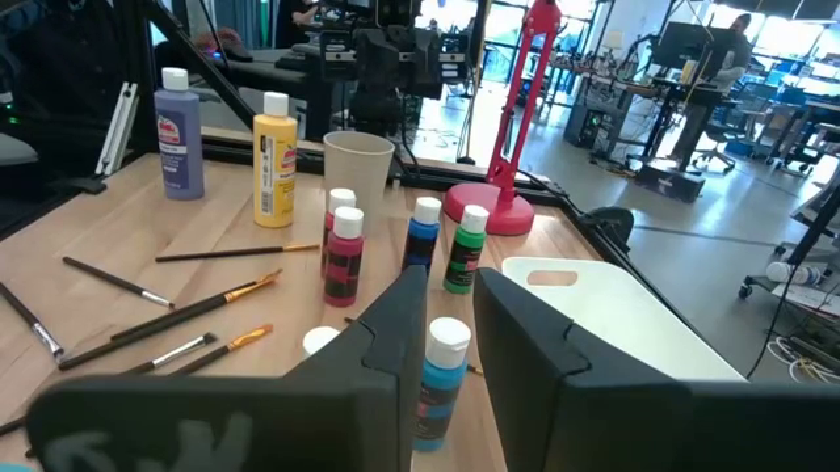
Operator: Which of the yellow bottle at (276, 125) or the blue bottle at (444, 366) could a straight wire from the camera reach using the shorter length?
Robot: the blue bottle
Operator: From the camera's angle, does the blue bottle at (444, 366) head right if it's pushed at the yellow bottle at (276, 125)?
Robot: no
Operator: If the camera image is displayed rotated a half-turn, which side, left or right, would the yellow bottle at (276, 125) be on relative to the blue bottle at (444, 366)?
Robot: right
